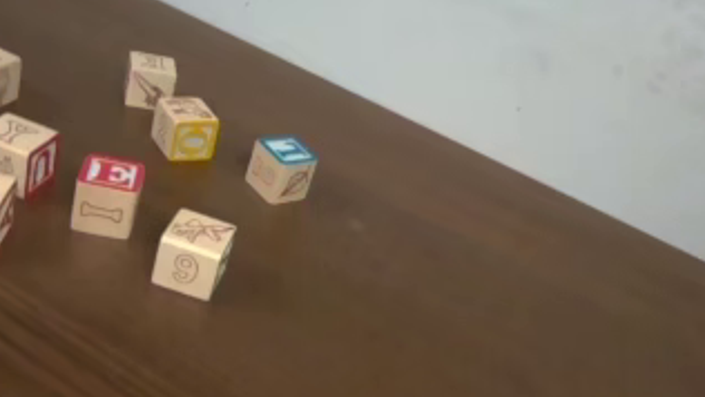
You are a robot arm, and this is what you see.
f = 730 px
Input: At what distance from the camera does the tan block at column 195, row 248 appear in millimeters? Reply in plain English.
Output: It's roughly 350 mm from the lens.
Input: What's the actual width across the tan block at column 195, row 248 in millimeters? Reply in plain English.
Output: Roughly 33 mm.
